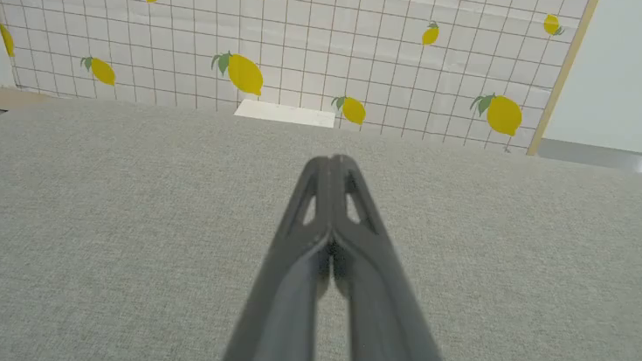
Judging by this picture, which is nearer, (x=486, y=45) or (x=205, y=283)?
(x=205, y=283)

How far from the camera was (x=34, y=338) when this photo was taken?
0.221 metres

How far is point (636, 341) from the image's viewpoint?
262 mm

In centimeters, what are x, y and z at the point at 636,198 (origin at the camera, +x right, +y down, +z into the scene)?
(30.4, 1.7, 41.1)

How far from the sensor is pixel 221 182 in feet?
1.121

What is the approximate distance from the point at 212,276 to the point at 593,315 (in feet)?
0.782

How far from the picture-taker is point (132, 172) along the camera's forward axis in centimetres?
34.1

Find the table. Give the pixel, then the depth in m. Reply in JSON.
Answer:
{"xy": [19, 278], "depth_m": 0.249}

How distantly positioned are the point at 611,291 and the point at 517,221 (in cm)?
7.8

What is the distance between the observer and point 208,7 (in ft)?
2.800

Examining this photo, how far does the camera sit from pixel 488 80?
89.8 cm

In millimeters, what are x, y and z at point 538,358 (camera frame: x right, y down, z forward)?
(120, 98, 245)

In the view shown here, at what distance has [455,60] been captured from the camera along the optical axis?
2.883 ft

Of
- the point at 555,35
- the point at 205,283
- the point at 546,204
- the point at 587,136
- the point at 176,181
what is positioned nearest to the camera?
the point at 205,283

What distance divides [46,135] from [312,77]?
61.8cm

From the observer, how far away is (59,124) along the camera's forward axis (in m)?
0.408

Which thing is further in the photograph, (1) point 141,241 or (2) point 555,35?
(2) point 555,35

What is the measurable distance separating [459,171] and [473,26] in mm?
553
